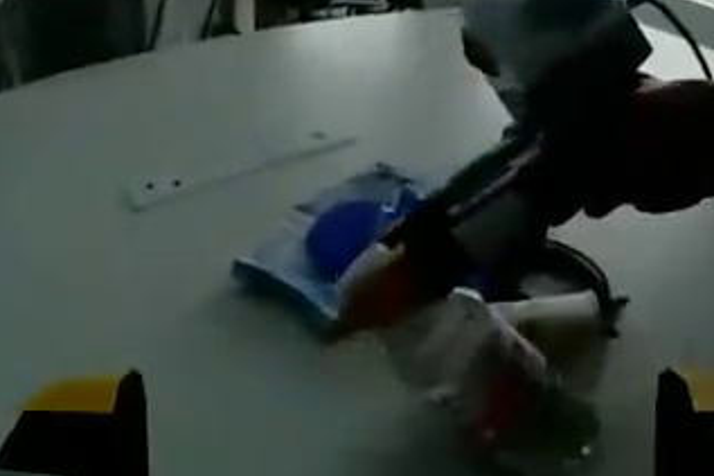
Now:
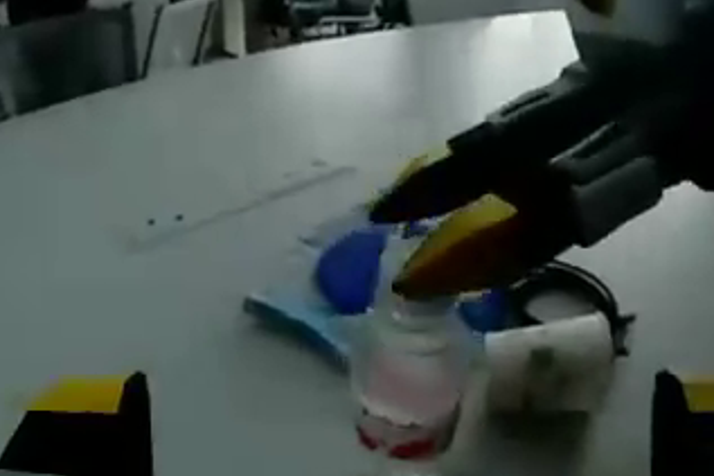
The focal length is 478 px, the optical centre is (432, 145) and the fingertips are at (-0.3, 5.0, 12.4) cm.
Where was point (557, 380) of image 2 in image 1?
[544, 353]
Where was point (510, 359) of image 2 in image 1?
[496, 331]
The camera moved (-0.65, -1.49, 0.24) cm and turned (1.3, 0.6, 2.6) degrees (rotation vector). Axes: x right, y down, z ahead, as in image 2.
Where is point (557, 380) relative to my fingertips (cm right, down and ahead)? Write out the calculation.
In image 1: (544, 353)
Lens distortion: too large to triangulate
Estimated depth ~ 29.3 cm
Right of the camera ~ 8.7 cm
Down from the camera ~ 16.2 cm
From the fingertips = (right, down, depth) - fingertips = (8.7, 16.2, 29.3) - (-0.3, 5.0, 12.4) = (9.0, 11.2, 16.9) cm
Is that point where the fingertips would close? no
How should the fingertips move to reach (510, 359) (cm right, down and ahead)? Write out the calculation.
In image 1: (496, 331)
Lens distortion: too large to triangulate
Estimated depth ~ 30.0 cm
Right of the camera ~ 5.3 cm
Down from the camera ~ 14.6 cm
From the fingertips = (right, down, depth) - fingertips = (5.3, 14.6, 30.0) - (-0.3, 5.0, 12.4) = (5.6, 9.6, 17.6) cm
Is that point where the fingertips would close? no
